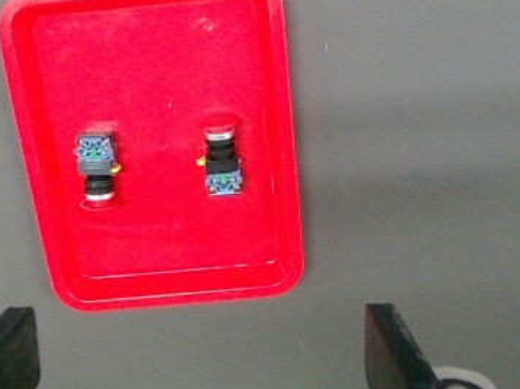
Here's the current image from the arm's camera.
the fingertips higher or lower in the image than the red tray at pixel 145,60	lower
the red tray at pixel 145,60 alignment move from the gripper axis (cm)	left: 8 / up: 10
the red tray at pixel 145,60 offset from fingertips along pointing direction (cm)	40
